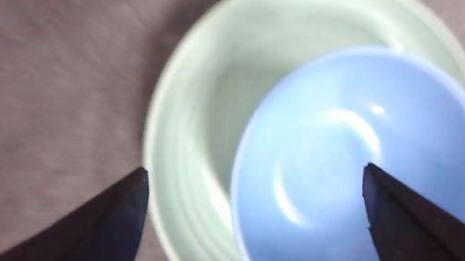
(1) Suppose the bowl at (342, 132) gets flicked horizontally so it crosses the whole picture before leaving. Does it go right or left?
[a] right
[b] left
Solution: b
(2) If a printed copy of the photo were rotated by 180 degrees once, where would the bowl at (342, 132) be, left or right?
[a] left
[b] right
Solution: a
